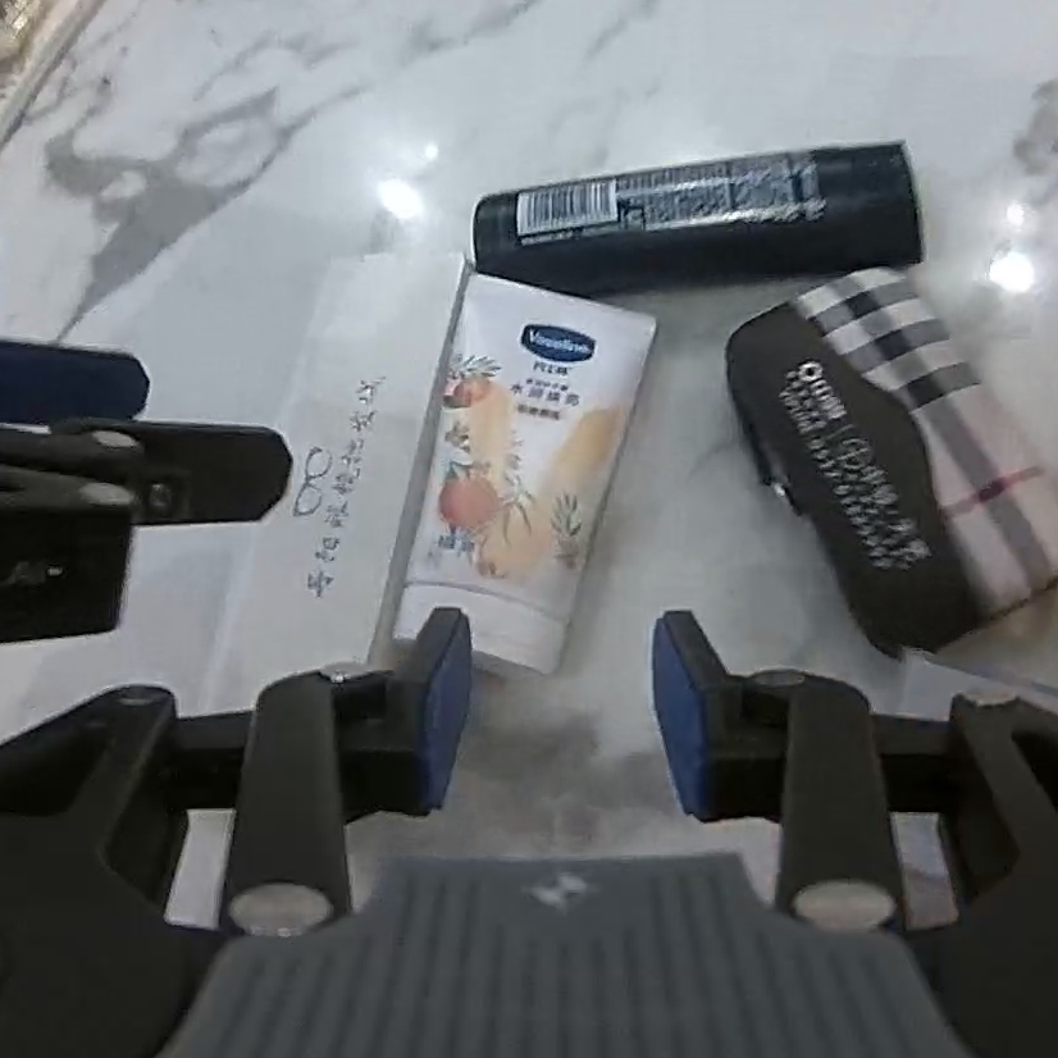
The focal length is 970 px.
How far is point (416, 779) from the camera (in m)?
0.089
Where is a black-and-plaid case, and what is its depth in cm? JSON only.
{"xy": [902, 452], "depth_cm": 23.2}
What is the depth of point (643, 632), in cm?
24.9
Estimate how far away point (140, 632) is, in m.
0.286
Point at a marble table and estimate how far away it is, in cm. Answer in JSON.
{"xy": [582, 4], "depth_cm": 38.6}
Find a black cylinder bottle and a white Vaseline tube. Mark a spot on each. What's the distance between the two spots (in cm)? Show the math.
Black cylinder bottle: at (697, 215), depth ≈ 27.6 cm
White Vaseline tube: at (524, 459), depth ≈ 25.2 cm
Offset across the image ≈ 8.5 cm
Depth offset = 27.6 − 25.2 = 2.4 cm
Total distance = √(offset across the image² + depth offset²) = √(8.5² + 2.4²) = 8.8 cm
